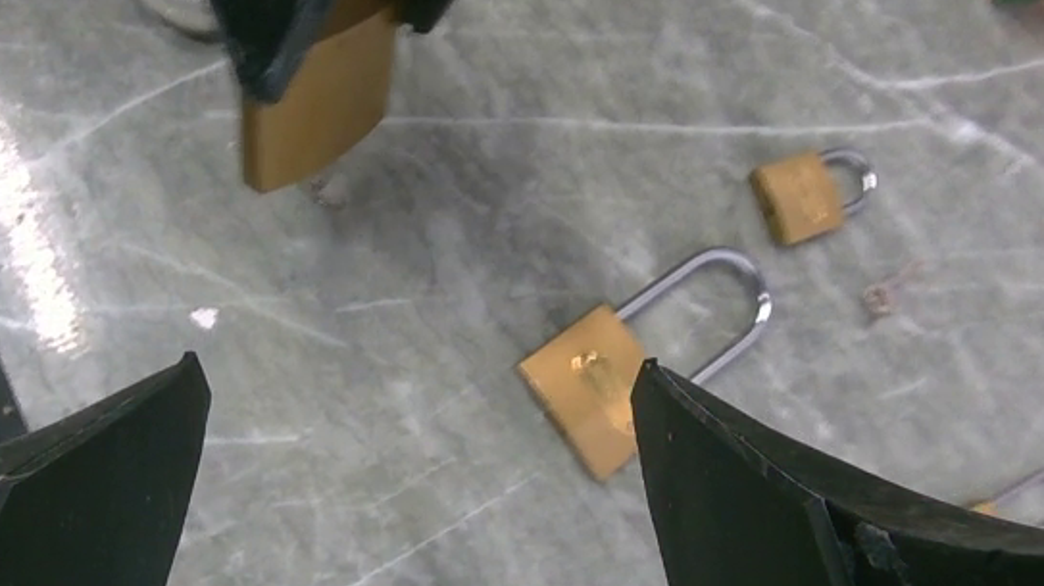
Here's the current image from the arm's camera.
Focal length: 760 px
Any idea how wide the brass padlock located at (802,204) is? ~1.4 in
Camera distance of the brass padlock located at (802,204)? ~12.9 in
